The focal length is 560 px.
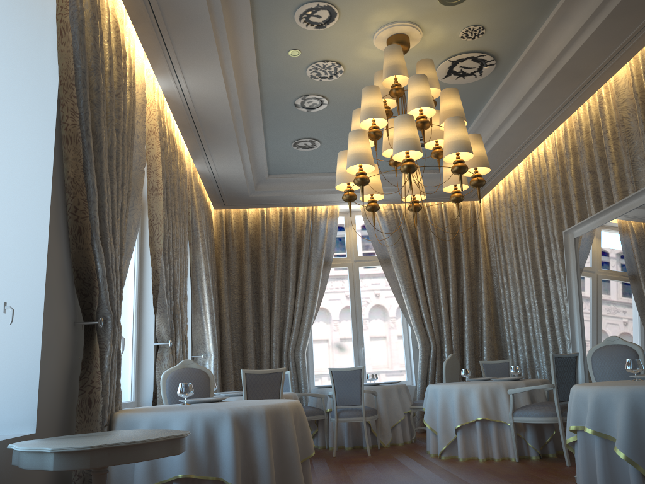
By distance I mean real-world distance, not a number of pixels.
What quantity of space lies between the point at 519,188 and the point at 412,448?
4436 millimetres

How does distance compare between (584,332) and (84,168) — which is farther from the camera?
(584,332)

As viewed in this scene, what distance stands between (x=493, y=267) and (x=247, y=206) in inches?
183

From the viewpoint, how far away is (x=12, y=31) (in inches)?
149

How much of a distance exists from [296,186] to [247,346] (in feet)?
9.39

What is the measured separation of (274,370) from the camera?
18.6ft

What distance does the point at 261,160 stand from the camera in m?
8.56

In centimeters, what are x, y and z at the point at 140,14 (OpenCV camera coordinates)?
(-154, -193, 473)

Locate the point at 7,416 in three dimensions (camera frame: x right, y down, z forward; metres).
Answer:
(-1.81, 1.00, 3.21)

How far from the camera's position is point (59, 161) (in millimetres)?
3693

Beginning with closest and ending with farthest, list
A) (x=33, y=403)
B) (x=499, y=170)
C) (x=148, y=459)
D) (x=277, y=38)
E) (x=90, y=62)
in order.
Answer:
(x=148, y=459), (x=33, y=403), (x=90, y=62), (x=277, y=38), (x=499, y=170)

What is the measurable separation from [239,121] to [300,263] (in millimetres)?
3663

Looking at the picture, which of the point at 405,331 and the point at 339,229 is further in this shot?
the point at 339,229

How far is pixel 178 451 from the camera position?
2656 millimetres

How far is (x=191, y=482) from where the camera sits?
351 cm

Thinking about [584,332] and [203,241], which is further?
[203,241]

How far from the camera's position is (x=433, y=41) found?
5.80 m

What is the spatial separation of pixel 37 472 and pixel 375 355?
13.8 meters

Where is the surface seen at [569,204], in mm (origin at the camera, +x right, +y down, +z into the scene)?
(3319, -504, 7518)

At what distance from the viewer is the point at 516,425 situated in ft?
20.5

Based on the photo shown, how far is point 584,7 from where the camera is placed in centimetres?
523

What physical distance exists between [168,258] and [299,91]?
249 cm

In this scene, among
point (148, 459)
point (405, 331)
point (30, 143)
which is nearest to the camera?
point (148, 459)
